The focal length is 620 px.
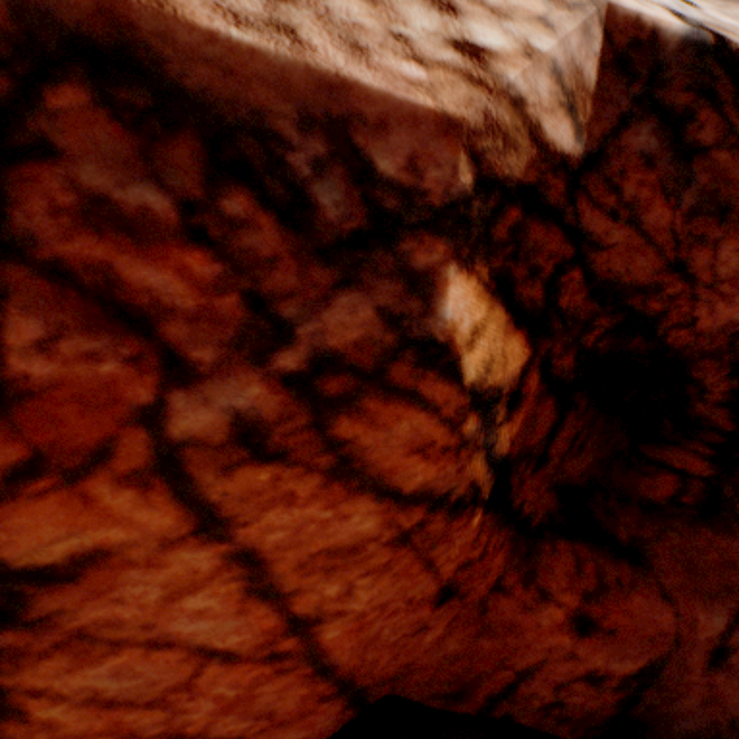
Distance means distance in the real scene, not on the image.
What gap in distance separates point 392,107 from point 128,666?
3157 mm

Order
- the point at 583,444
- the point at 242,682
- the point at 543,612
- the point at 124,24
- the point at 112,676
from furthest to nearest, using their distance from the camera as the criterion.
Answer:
the point at 583,444 → the point at 543,612 → the point at 242,682 → the point at 112,676 → the point at 124,24

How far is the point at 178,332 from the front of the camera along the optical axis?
3016 mm

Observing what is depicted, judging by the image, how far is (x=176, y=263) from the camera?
298cm

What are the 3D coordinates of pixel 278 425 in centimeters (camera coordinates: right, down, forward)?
(-42, 26, 310)

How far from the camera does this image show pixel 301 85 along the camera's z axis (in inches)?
119

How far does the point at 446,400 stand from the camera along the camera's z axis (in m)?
3.24

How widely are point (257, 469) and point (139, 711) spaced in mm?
1576

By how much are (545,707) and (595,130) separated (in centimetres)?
421

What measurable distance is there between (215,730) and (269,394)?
2.11 meters

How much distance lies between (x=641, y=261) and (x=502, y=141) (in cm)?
160

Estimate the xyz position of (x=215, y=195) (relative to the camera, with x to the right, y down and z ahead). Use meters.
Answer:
(-0.70, -0.82, 2.99)

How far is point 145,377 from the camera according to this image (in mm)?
3007

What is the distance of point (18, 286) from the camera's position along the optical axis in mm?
2861

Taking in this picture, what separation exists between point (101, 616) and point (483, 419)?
84.9 inches

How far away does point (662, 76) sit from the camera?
4.26 m

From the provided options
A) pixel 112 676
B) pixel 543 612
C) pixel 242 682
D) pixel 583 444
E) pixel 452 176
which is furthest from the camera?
pixel 583 444

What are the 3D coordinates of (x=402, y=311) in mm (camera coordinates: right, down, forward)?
(185, -303, 3172)

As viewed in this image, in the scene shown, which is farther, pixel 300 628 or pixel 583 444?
pixel 583 444

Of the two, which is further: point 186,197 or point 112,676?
point 112,676

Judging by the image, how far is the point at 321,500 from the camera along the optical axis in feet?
10.7

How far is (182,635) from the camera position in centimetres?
341

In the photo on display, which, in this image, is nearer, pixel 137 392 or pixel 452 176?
pixel 137 392
